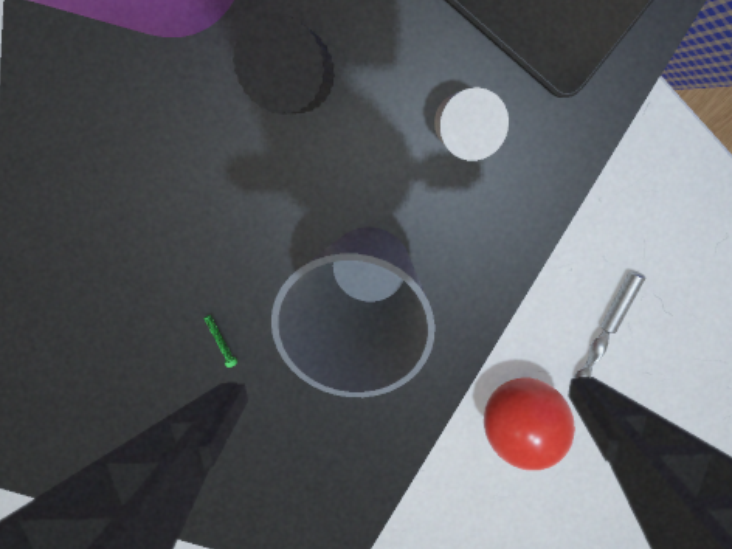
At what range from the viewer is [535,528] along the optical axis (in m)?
0.331

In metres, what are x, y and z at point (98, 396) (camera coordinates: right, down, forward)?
(-0.189, 0.088, 0.318)

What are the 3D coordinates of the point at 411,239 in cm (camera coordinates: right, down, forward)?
(2.9, -2.1, 25.0)

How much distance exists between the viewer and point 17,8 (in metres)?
0.229

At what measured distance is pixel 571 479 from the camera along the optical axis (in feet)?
1.011

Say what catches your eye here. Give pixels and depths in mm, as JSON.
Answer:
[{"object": "cup", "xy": [355, 317], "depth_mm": 248}, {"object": "bolt", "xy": [220, 341], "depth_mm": 284}, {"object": "cap", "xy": [283, 64], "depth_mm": 196}, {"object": "cylinder", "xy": [472, 123], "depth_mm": 178}, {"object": "ball", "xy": [529, 424], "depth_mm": 232}]

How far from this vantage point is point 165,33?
21.3 centimetres

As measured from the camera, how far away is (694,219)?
227mm

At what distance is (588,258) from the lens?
0.243 metres

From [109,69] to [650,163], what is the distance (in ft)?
0.971

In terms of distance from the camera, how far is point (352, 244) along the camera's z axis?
0.633 feet

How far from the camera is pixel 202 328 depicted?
288mm

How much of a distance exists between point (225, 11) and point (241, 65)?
4.2 centimetres
